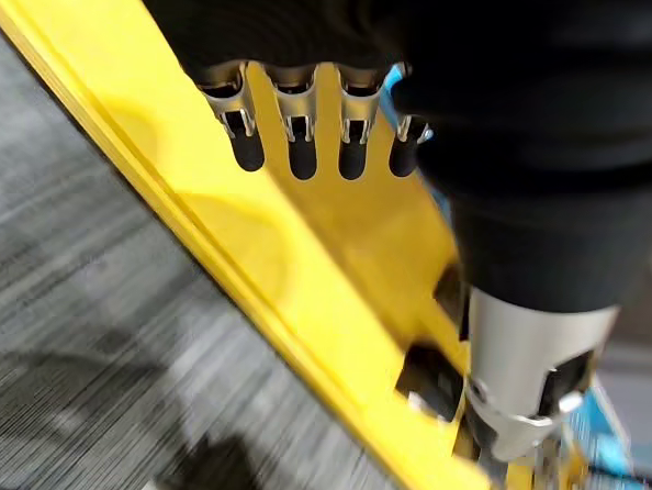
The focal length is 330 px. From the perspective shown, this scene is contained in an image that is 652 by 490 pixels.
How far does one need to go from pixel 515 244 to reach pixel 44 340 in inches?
22.86

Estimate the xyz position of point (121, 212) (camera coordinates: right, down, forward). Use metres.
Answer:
(-0.326, -0.051, 0.541)

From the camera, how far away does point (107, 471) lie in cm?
45.2

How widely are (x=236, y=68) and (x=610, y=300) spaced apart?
11.1cm

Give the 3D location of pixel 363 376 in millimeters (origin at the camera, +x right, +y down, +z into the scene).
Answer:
(56, 194, 479)

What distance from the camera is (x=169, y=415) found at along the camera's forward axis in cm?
50.7

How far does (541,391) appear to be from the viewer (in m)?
0.11

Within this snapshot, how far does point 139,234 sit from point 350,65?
56.7 cm

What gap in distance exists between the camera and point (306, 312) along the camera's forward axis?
449 millimetres

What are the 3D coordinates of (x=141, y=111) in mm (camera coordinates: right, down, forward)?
(-207, -150, 383)

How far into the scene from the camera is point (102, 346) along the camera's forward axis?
485 millimetres

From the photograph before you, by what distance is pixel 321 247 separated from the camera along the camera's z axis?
48.3 cm

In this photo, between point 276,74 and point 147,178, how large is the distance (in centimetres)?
31.9

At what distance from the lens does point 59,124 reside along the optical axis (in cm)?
51.7

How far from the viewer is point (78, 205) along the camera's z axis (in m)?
0.51

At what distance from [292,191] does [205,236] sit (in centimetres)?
13.6

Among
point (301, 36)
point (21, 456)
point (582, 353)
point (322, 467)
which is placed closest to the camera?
point (301, 36)

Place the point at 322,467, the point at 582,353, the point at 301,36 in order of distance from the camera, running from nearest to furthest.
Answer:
the point at 301,36 < the point at 582,353 < the point at 322,467

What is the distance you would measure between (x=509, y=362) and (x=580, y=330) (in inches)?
1.01

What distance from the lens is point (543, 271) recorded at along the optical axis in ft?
0.24

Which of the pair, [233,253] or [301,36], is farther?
[233,253]

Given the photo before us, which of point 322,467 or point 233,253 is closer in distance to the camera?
point 233,253

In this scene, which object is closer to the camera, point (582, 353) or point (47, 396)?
point (582, 353)
